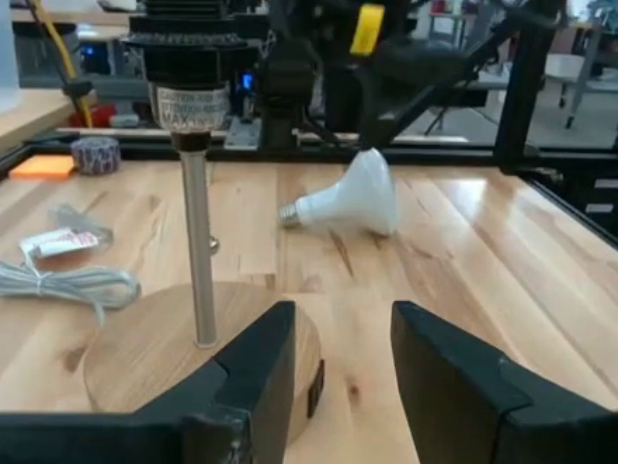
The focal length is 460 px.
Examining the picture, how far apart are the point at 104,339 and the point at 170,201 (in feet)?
0.971

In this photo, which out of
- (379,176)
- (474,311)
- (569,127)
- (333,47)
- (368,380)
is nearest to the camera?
(368,380)

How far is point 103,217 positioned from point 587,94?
18.427 ft

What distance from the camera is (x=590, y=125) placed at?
14.321 ft

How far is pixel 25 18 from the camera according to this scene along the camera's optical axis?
2.024 m

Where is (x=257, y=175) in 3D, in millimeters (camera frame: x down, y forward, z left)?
(-80, 645, 72)

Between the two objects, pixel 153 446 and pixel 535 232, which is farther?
pixel 535 232

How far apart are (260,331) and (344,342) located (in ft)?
0.853

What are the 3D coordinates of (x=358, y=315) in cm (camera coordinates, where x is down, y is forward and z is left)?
(6.7, 36.3, -4.0)

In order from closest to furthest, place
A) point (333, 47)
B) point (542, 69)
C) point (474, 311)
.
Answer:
point (333, 47), point (474, 311), point (542, 69)

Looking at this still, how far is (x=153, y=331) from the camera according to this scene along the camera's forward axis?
0.933ft

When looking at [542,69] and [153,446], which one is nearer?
[153,446]

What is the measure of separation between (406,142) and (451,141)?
0.274 feet

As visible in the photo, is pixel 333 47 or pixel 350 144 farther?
pixel 350 144

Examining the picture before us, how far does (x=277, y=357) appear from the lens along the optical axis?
0.073 metres

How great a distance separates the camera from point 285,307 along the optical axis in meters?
0.099

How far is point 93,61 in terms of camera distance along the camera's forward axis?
308.6cm

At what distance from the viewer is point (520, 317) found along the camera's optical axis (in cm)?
37.1

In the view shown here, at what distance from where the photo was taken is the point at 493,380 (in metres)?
0.066

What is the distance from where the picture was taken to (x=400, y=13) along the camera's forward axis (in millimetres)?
329

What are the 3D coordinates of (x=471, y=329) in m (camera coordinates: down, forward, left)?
(0.076, 0.353, -0.127)

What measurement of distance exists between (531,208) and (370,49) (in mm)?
363

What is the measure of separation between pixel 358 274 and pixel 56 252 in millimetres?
271
